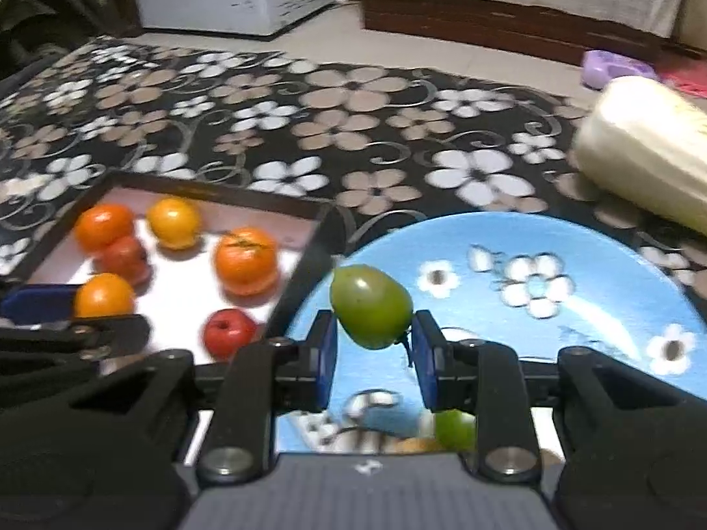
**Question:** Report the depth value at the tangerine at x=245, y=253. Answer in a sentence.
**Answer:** In camera coordinates, the tangerine at x=245, y=253 has a depth of 25.7 cm.

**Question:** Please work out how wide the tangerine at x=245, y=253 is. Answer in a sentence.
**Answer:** Measured across, the tangerine at x=245, y=253 comes to 3.6 cm.

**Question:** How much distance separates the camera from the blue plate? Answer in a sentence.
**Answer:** Judging by eye, the blue plate is 25.9 cm from the camera.

